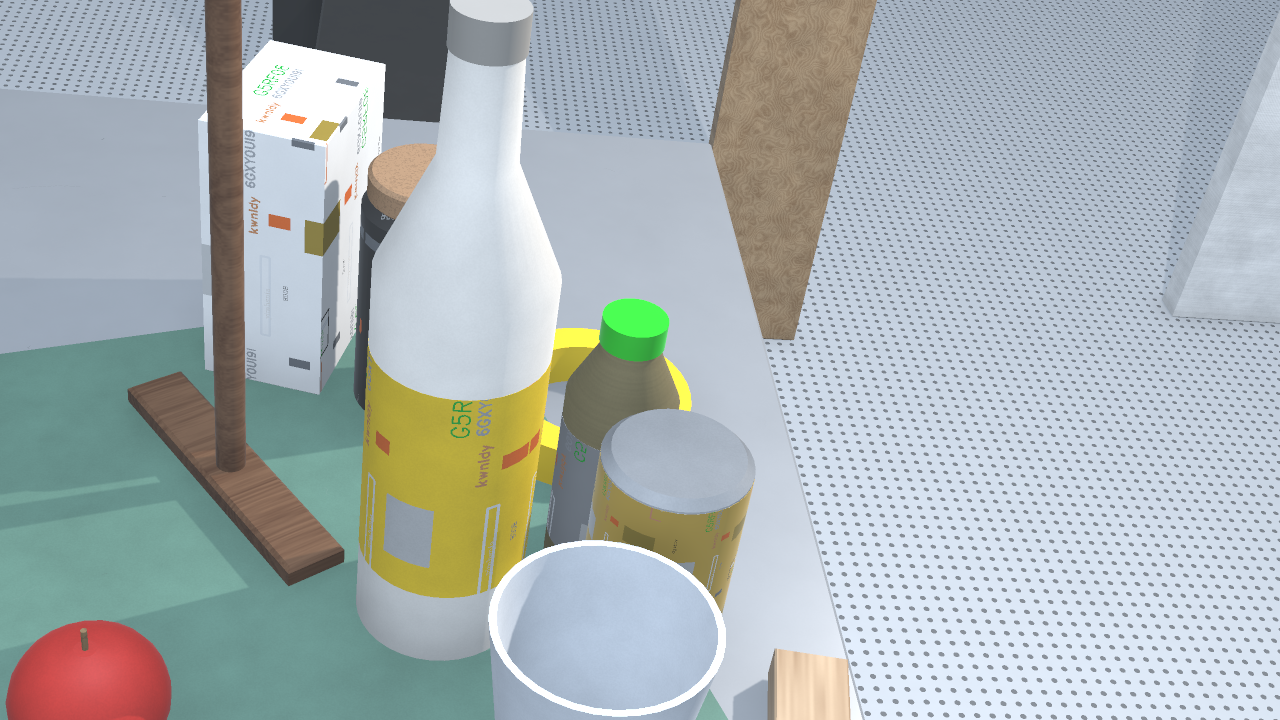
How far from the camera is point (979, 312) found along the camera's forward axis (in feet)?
8.599

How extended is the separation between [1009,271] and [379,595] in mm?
2194

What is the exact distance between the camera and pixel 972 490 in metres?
2.240

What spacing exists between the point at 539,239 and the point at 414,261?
0.050 meters

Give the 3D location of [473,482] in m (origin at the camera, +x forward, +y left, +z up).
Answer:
(0.649, 0.069, -0.050)

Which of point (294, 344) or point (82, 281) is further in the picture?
point (82, 281)

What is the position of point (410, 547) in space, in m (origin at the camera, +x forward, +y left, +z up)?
(0.671, 0.098, -0.080)

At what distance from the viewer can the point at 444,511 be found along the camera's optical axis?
656mm

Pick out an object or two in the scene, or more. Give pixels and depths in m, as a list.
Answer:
- bottle (457,359): 0.610 m

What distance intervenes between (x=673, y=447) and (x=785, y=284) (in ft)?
5.789

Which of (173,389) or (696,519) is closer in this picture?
(696,519)

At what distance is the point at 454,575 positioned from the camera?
67.9cm

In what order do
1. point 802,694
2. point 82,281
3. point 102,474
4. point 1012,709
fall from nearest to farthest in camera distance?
point 802,694
point 102,474
point 82,281
point 1012,709

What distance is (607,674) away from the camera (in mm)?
661

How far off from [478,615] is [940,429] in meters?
1.725

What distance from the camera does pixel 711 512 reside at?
2.098 feet

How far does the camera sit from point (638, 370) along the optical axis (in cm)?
69.9

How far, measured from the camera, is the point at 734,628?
755 mm
